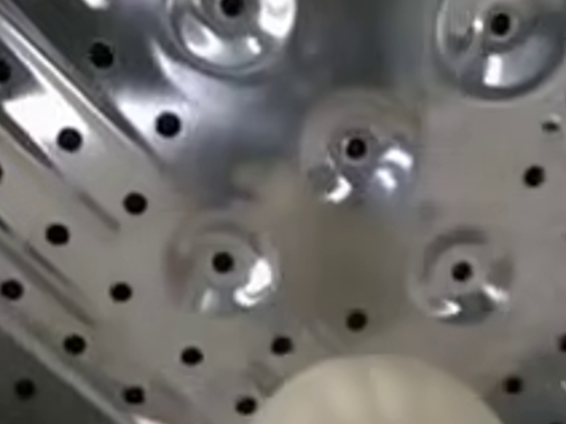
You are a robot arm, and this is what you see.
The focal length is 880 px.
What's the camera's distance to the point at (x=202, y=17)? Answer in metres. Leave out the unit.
0.237
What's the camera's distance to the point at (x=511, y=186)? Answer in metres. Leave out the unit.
0.257
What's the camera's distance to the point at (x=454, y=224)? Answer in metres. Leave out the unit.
0.261
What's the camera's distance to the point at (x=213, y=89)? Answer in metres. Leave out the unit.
0.244
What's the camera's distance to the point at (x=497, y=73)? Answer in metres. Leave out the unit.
0.246
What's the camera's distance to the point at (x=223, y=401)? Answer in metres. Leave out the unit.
0.277
